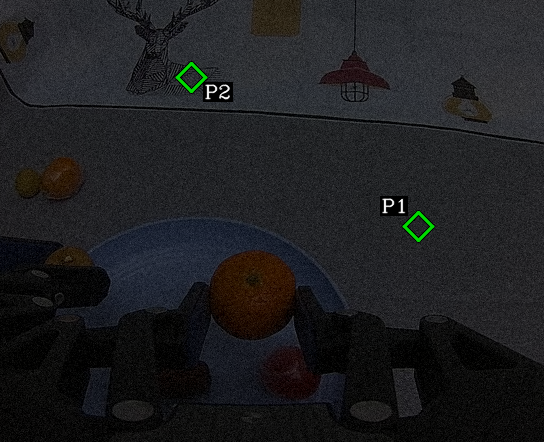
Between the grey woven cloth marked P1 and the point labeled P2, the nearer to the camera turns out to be the grey woven cloth marked P1.
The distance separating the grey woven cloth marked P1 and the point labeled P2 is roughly 322 millimetres.
